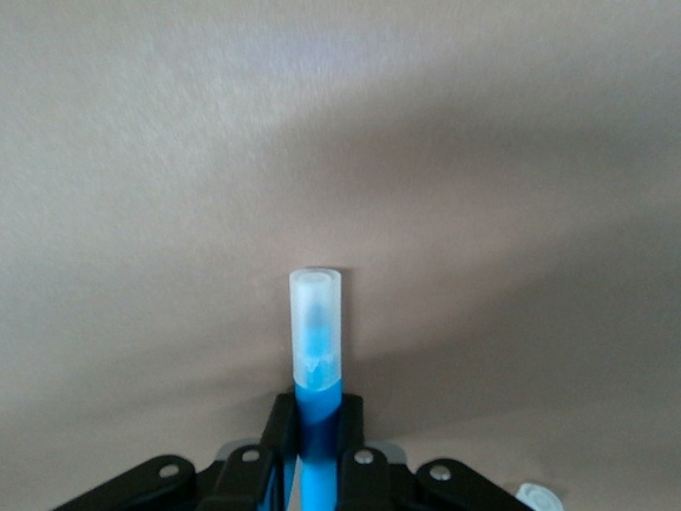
What depth would a depth sensor at the camera report for the spot at (13, 296)? -> About 6.3 in from the camera.
The spot at (13, 296) and the spot at (522, 4): distance? -> It comes to 7.3 in.
I want to know how far the spot at (522, 4) is from the camera. -> Around 4.7 in.
what is distance between the spot at (221, 499) and the spot at (620, 285) -> approx 5.0 in
Quick one: depth of the spot at (620, 285)? -> It's roughly 5.4 in from the lens.
Of the two, the spot at (104, 191) and the spot at (221, 499), which one is farther back? -> I think the spot at (104, 191).
what is distance between the spot at (332, 57) and the spot at (129, 169) -> My estimate is 2.8 in.
